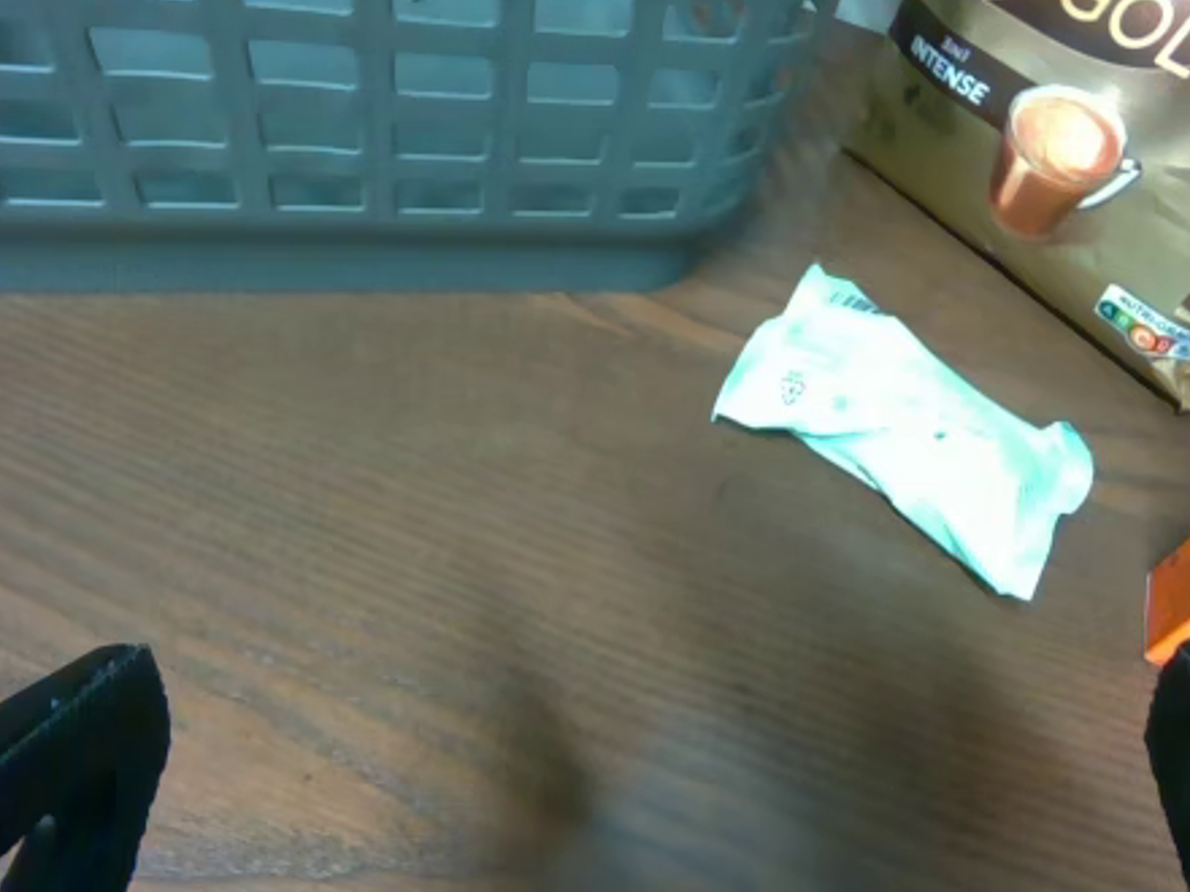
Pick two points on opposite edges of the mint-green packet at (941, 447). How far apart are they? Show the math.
Physical size: about 11.7 cm
Edge pixels: (755, 333), (1059, 520)
Size in the image = sqrt((1059 - 755)^2 + (520 - 333)^2) = 357 px
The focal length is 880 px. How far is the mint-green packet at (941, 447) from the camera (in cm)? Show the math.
Distance = focal length * physical size / size in the image = 880 * 11.7 / 357 = 28.8 cm
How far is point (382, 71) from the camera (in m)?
0.222
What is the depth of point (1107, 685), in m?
0.270
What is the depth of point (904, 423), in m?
0.287
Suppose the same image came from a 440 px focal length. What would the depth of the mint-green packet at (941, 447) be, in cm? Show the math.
Distance = focal length * physical size / size in the image = 440 * 11.7 / 357 = 14.4 cm
